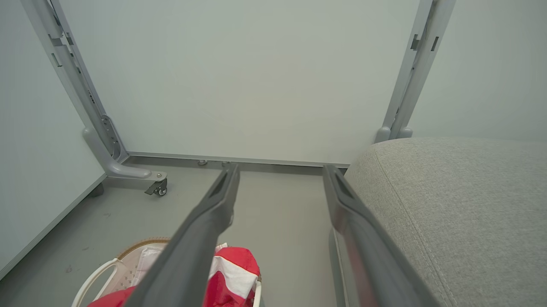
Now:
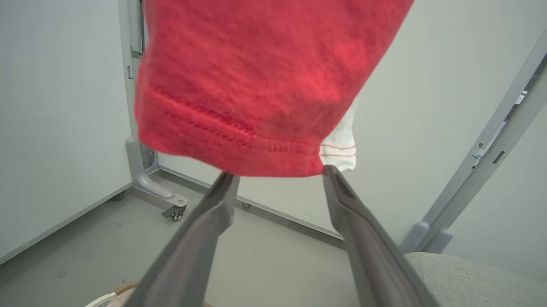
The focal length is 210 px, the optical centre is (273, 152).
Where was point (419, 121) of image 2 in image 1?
[356, 28]
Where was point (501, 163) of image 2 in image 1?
[438, 49]
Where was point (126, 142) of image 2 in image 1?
[83, 134]
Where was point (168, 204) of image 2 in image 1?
[148, 182]
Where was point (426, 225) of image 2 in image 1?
[387, 128]
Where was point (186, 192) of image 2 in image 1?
[163, 168]
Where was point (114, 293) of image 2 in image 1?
[116, 258]
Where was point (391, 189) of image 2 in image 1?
[348, 104]
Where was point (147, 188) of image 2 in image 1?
[122, 174]
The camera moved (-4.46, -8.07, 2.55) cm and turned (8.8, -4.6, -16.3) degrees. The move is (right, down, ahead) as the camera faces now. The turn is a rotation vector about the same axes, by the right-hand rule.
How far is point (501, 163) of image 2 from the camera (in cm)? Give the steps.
In image 1: (438, 49)
Lens distortion: too large to triangulate
Estimated depth ≈ 49.7 cm
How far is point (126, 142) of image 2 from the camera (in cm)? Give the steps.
In image 1: (83, 134)
Lens distortion: too large to triangulate
Estimated depth ≈ 64.9 cm
